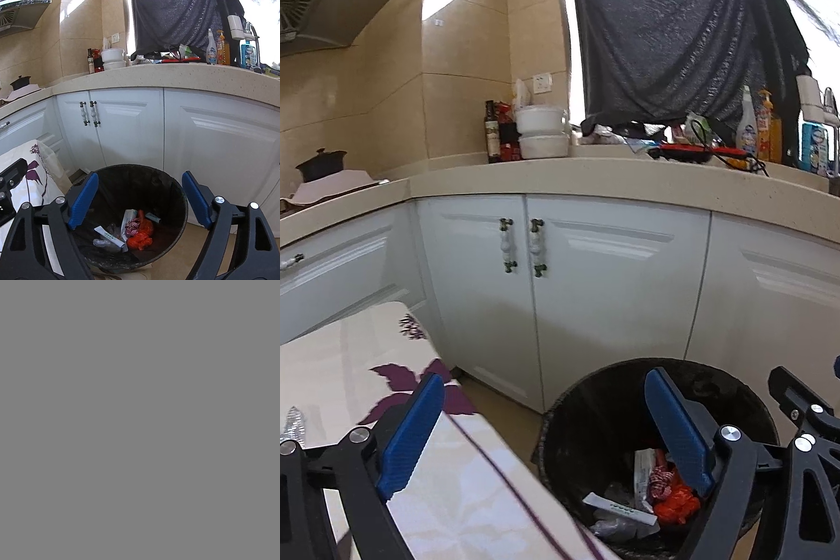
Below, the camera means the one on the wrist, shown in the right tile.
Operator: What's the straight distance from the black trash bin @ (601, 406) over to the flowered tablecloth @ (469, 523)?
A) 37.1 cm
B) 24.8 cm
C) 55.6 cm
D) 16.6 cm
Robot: B
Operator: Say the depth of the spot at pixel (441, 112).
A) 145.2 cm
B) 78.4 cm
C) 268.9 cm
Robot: B
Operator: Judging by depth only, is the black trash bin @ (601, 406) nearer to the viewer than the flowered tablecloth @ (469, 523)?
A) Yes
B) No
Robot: B
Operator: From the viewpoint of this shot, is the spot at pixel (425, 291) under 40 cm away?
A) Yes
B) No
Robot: B
